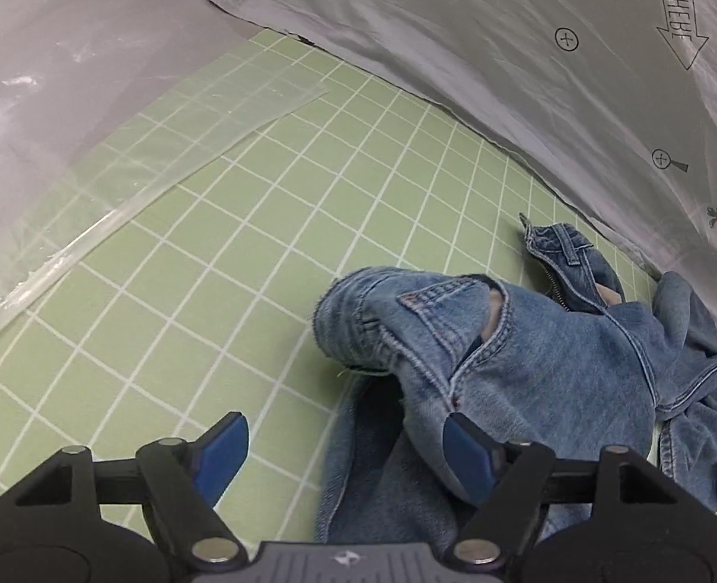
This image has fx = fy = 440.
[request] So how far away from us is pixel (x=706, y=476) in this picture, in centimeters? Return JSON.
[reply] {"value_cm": 36.3}
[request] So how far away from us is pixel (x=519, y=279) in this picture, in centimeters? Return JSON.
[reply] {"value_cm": 39.8}
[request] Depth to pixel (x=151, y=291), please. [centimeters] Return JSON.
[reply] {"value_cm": 25.4}
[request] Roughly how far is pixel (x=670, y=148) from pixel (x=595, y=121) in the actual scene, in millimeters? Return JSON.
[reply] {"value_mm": 103}
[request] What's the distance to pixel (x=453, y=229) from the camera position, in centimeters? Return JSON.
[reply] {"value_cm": 39.3}
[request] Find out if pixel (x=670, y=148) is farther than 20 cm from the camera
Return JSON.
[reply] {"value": true}
